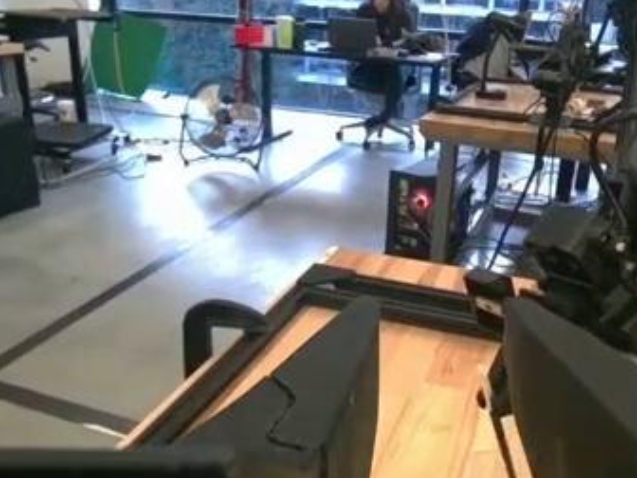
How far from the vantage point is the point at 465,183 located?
98.42 inches

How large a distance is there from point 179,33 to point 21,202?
2.32 m

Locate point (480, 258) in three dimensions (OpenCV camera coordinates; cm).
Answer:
(66.8, 8.2, 246.8)

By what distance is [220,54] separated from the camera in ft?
16.91

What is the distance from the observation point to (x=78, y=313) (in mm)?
2545

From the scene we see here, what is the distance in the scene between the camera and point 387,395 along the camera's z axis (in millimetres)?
624

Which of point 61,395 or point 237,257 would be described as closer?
point 61,395

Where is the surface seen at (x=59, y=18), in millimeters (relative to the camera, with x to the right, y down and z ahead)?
(-1612, -1393, 4016)

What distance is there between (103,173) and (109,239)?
3.950 ft

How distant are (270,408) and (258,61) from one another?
4865mm

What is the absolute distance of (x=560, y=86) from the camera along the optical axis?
5.708ft

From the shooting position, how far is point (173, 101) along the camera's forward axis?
5405 millimetres

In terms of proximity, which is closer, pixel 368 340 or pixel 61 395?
pixel 368 340

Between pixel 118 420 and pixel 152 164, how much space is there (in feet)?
9.22

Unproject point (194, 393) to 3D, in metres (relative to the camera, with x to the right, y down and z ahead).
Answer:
(-0.117, 0.148, 0.611)

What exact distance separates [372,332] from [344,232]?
321.7 cm

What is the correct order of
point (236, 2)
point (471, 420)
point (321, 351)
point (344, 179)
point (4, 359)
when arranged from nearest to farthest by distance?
point (321, 351)
point (471, 420)
point (4, 359)
point (344, 179)
point (236, 2)

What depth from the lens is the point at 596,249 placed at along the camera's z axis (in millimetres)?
396

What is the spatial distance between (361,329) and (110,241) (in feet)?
10.84

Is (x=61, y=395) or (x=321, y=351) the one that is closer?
(x=321, y=351)

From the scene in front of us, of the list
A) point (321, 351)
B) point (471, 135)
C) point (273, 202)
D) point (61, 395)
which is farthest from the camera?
point (273, 202)

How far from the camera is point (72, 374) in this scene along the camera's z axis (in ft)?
7.09

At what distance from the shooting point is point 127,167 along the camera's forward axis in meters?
4.38
